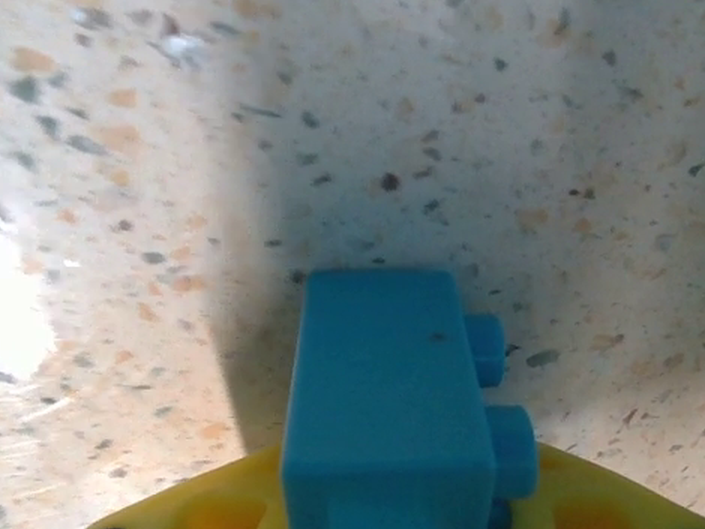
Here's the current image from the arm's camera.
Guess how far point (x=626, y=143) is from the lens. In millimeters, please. 73 mm.
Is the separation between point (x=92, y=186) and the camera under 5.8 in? Yes.
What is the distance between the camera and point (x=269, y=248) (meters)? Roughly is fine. 0.07 m.
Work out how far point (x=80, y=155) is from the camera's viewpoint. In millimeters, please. 66 mm.
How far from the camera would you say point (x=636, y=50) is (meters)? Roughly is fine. 0.07 m.
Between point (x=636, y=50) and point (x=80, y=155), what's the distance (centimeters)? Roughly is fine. 6 cm.
